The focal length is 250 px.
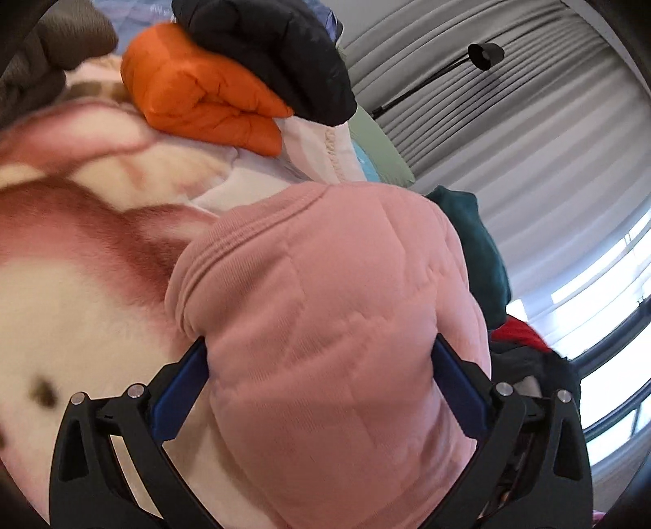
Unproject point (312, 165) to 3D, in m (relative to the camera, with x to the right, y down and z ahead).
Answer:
(-0.025, -0.210, 0.510)

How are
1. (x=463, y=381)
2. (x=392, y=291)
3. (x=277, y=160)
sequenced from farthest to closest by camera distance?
(x=277, y=160) → (x=392, y=291) → (x=463, y=381)

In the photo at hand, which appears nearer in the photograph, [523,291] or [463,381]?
[463,381]

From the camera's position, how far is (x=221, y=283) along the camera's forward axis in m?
0.09

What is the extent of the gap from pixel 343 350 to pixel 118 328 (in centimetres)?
10.0

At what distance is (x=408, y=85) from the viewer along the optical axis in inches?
36.70

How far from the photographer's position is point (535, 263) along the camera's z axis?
75.4cm

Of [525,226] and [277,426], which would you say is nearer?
[277,426]

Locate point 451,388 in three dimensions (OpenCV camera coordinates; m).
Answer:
(0.052, 0.051, 0.083)

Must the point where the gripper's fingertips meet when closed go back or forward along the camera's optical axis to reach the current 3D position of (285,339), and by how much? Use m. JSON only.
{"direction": "back", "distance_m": 0.039}

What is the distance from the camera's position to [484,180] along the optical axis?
0.89m

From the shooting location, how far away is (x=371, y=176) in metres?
0.76

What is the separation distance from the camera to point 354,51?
101.3 centimetres

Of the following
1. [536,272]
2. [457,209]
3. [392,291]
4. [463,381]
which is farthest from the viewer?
[536,272]

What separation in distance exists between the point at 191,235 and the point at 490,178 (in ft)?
3.79

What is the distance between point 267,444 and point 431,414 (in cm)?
7.1

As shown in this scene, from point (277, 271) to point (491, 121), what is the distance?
1.24 meters

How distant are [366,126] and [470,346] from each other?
1.00 metres

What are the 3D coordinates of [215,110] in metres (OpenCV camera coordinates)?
(-0.105, -0.148, 0.194)

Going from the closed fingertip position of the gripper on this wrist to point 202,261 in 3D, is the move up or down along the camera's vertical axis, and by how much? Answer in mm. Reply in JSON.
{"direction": "up", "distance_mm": 35}

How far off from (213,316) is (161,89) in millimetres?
198

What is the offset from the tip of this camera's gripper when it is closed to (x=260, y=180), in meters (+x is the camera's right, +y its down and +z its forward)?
(-0.062, -0.115, 0.100)

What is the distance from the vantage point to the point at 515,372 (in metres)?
0.45

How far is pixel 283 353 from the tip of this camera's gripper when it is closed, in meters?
0.04

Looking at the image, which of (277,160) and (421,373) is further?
(277,160)

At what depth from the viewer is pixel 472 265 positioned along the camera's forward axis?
0.36 meters

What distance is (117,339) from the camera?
0.258ft
